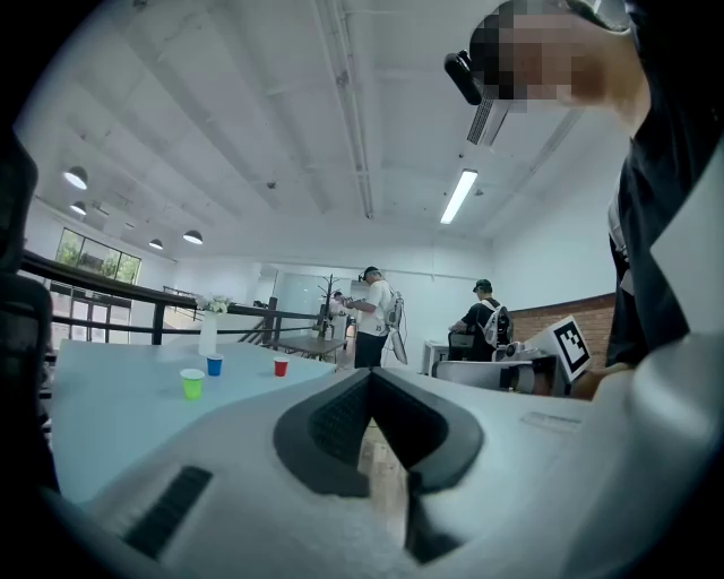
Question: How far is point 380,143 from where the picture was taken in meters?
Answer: Approximately 1.95 m.

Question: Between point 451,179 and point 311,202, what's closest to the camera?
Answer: Point 451,179.

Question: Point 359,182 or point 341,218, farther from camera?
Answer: Point 341,218.

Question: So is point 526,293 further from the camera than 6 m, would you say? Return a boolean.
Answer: False

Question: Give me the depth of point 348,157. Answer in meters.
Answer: Approximately 2.50 m.

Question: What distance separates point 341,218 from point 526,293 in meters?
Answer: Approximately 4.20 m.

